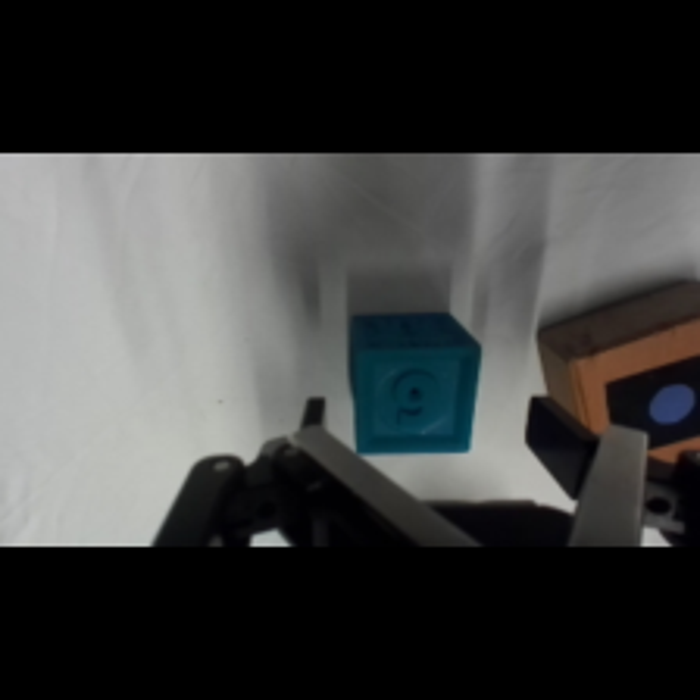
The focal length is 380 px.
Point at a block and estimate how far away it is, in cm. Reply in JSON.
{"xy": [414, 376], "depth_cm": 17.1}
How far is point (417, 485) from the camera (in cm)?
25.2
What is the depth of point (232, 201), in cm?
18.9
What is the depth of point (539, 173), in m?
0.186
